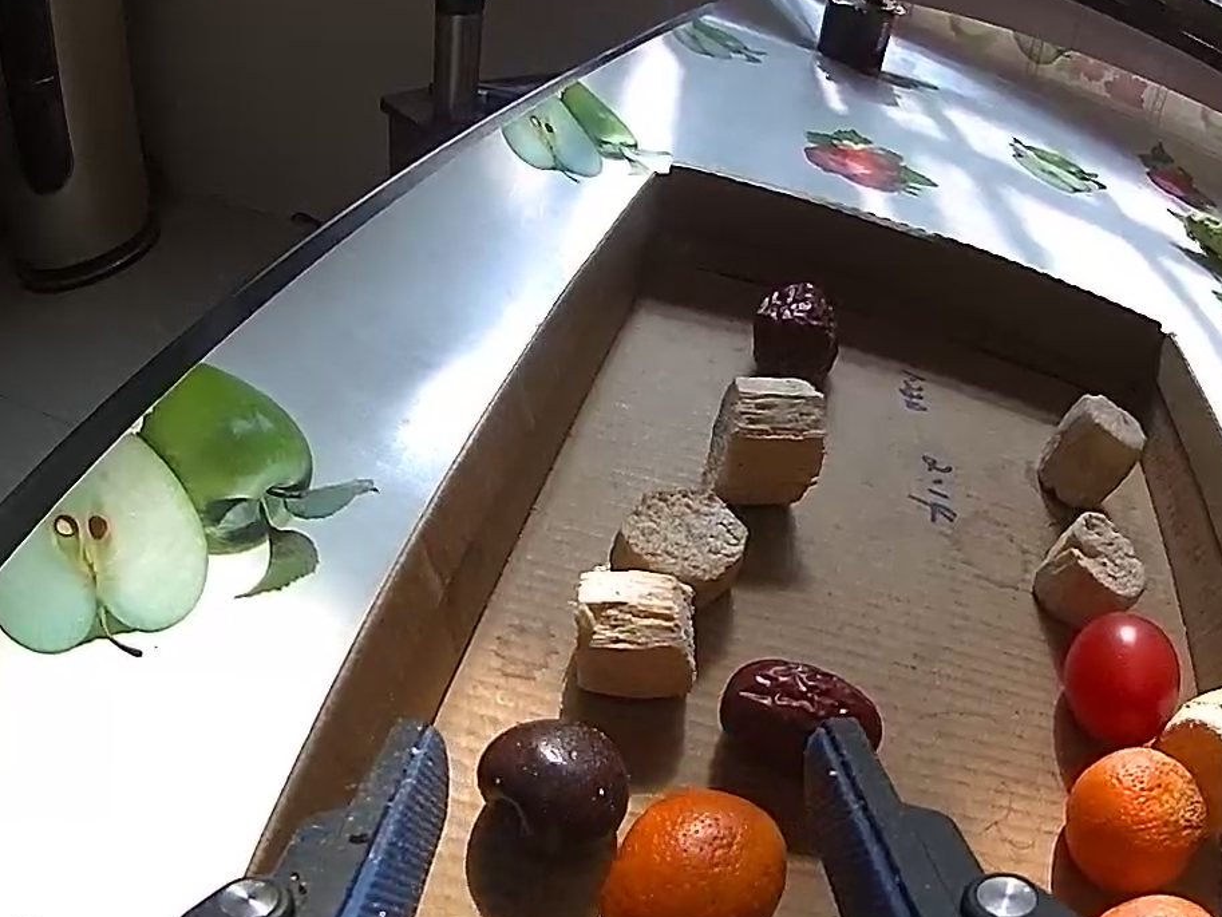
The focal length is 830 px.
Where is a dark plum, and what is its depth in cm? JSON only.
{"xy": [552, 779], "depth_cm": 13.2}
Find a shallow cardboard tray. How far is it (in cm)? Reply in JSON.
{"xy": [497, 474], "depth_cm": 17.6}
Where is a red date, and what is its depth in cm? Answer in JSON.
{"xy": [797, 708], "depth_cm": 14.9}
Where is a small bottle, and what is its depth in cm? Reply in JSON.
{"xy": [863, 20], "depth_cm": 53.5}
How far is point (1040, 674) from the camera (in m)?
0.181
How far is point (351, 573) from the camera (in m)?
0.181
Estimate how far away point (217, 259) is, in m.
1.572
